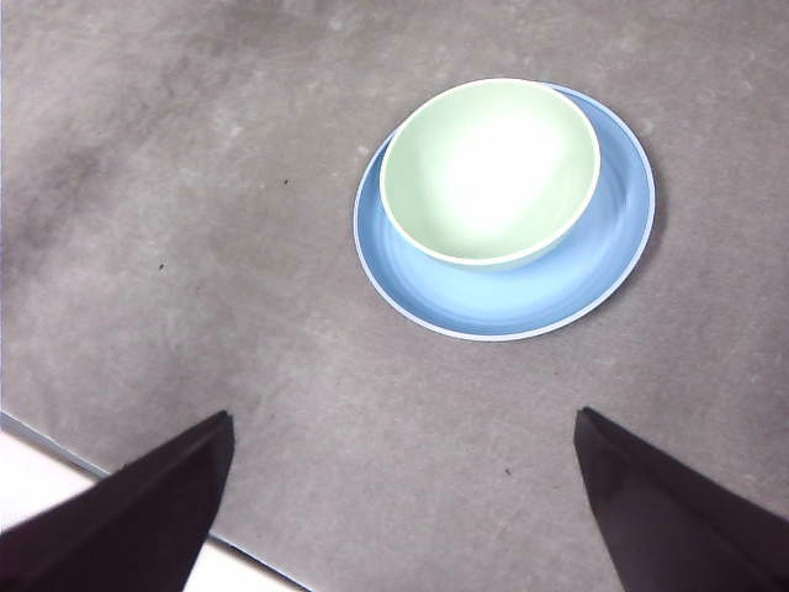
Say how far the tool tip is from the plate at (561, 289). 10.4 inches.
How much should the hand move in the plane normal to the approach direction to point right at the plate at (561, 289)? Right 4.0 inches, then down 2.2 inches.
